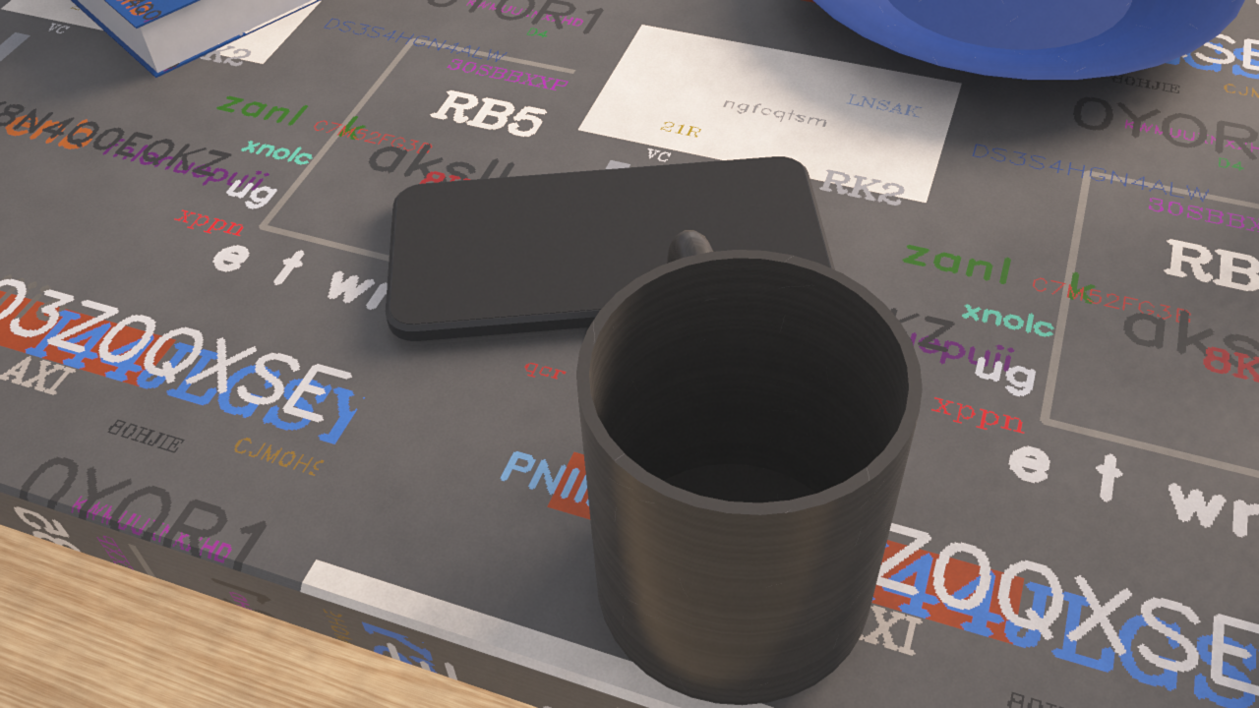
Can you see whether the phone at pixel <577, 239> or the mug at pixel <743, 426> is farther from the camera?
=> The phone is further.
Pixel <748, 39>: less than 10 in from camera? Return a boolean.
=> False
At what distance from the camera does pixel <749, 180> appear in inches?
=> Close to 17.6 in.
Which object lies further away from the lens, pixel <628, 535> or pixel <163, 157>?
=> pixel <163, 157>
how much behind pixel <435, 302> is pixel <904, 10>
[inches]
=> I'd say 4.4 in.
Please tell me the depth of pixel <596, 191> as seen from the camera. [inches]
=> It's about 17.5 in away.
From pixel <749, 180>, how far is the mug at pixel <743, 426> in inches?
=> Looks like 5.1 in.
